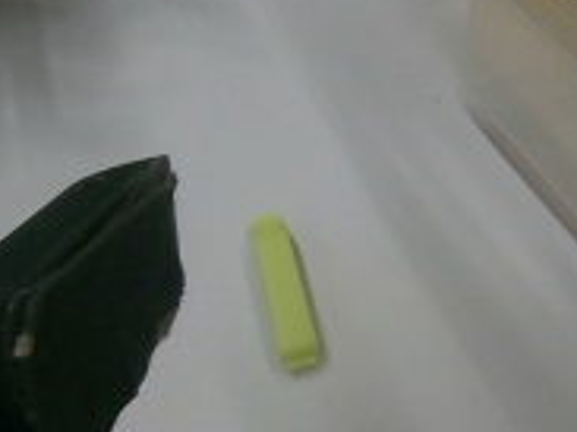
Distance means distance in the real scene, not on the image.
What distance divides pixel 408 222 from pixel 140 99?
0.141 m

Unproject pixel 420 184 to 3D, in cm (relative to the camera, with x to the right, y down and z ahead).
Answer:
(5.7, -1.3, 29.0)

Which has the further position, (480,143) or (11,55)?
(11,55)

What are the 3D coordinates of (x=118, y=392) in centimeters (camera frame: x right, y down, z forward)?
(-1.8, 1.9, 8.1)

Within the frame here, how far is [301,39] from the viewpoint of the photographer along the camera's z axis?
0.356 meters

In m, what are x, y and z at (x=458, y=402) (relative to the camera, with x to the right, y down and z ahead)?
(0.057, 0.062, 0.229)

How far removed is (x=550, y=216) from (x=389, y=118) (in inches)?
3.44

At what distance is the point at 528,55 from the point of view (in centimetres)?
23.0

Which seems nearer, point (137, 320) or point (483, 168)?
point (137, 320)

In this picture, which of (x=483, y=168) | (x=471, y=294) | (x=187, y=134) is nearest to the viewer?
(x=471, y=294)

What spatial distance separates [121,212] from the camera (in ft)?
0.271

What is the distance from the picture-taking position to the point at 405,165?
29.7 cm

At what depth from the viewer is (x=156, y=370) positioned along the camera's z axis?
0.246 m

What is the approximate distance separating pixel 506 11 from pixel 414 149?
85mm

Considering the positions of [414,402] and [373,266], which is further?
[373,266]

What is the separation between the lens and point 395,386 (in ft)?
0.769

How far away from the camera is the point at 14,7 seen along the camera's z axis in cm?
38.2

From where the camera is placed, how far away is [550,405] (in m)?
0.225

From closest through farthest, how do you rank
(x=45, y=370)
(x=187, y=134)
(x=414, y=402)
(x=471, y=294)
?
(x=45, y=370) → (x=414, y=402) → (x=471, y=294) → (x=187, y=134)

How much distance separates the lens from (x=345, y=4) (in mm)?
375

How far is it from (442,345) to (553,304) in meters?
0.046

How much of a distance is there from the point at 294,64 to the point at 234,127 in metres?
0.052

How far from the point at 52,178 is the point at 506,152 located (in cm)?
19.5
